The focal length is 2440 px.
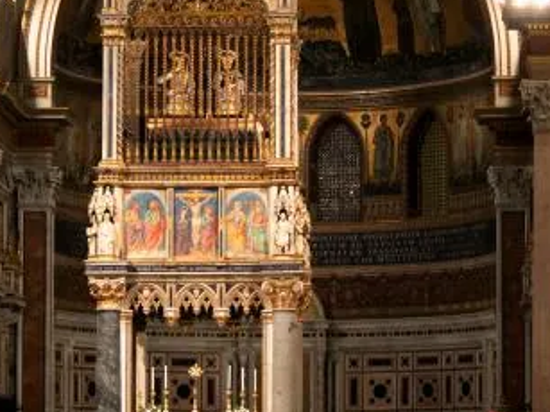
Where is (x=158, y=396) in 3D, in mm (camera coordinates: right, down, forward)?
(-2542, 4163, 53319)

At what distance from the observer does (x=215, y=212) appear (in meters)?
39.2

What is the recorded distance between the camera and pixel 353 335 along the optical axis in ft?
181

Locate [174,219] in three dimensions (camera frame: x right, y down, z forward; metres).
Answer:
(-1.61, 0.22, 39.20)

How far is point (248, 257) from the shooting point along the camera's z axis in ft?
128

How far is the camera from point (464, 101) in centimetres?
5332

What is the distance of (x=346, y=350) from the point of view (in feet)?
182

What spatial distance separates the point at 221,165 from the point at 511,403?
39.1 feet

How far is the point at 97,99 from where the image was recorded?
54022mm

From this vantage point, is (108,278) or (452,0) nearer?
(108,278)

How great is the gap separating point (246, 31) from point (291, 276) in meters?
4.23

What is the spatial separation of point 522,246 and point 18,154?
10.5m

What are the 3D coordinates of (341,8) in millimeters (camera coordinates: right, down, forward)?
(1494, -4462, 55006)

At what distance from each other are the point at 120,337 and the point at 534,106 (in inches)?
348

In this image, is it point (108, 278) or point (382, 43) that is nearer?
point (108, 278)

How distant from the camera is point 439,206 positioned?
54316mm

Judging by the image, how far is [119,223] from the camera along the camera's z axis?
3897 cm

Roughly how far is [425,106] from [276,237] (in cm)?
1614

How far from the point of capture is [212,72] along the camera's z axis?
39.9 metres

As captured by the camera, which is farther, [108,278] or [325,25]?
[325,25]

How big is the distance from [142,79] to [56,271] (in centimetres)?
1236
